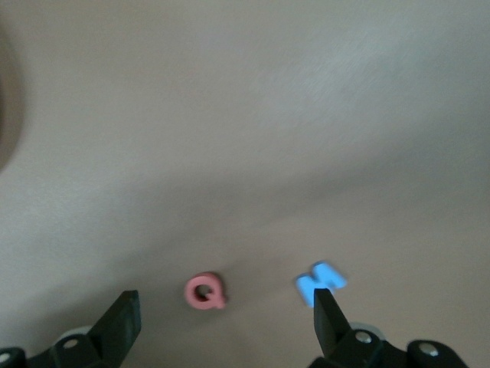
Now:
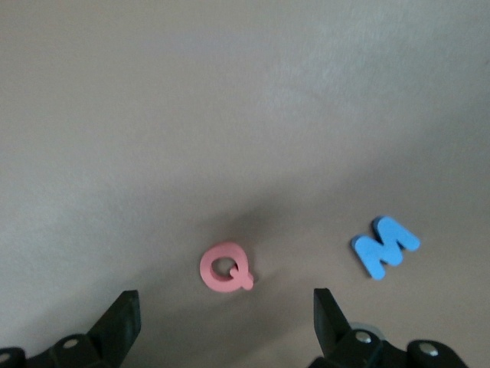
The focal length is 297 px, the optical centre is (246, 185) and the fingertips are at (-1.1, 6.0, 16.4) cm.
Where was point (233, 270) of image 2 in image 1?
[210, 294]
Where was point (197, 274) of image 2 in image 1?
[181, 293]
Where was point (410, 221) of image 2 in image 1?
[341, 266]
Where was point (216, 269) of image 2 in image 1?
[198, 292]
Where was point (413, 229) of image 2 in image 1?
[342, 272]
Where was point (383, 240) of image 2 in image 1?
[320, 279]
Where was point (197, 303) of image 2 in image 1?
[180, 317]
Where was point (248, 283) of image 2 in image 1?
[220, 303]
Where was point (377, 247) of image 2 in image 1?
[315, 284]
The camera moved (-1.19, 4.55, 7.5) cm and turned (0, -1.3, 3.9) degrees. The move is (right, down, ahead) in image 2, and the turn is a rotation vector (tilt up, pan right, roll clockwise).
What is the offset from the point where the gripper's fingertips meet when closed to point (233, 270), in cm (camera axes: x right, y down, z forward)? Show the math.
Same point in image 1: (210, 294)
Lens distortion: small
Corrected for the turn = (210, 294) rotated by (0, 1.3, -3.9) degrees = (224, 296)
Shift in y = 296 − 270 = 26 px
Pixels from centre = 296 − 185 = 111 px
Depth = (focal length × move down − pixels from centre × move ahead) ÷ shift = (297 × 4.55 − 111 × 7.5) ÷ 26 = (1351.35 − 832.5) ÷ 26 = 518.85 ÷ 26 = 20.0 cm
Right of the camera = (x − centre x) × depth ÷ focal length = (233 − 246) × 20.0 ÷ 297 = -0.9 cm
Down from the camera = (y − centre y) × depth ÷ focal length = (270 − 185) × 20.0 ÷ 297 = 5.7 cm
Offset = (right, down, depth) − fingertips = (-0.9, 5.7, 20.0) − (-1.1, 6.0, 16.4) = (0.2, -0.3, 3.6) cm
If I closed now, would that point be between the fingertips? no
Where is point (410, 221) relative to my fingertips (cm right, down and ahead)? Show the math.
Same point in image 1: (341, 266)
Lens distortion: small
Corrected for the turn = (341, 266) rotated by (0, 1.3, -3.9) degrees = (354, 260)
Shift in x = 354 − 410 = -56 px
Pixels from centre = 354 − 246 = 108 px
Depth = (focal length × move right − pixels from centre × move ahead) ÷ shift = (297 × (-1.19) − 108 × 7.5) ÷ (-56) = (-353.43 − 810) ÷ (-56) = -1163.43 ÷ (-56) = 20.8 cm
Right of the camera = (x − centre x) × depth ÷ focal length = (410 − 246) × 20.8 ÷ 297 = 11.5 cm
Down from the camera = (y − centre y) × depth ÷ focal length = (221 − 185) × 20.8 ÷ 297 = 2.5 cm
Offset = (right, down, depth) − fingertips = (11.5, 2.5, 20.8) − (-1.1, 6.0, 16.4) = (12.6, -3.5, 4.4) cm
If I closed now, would that point be between the fingertips? no
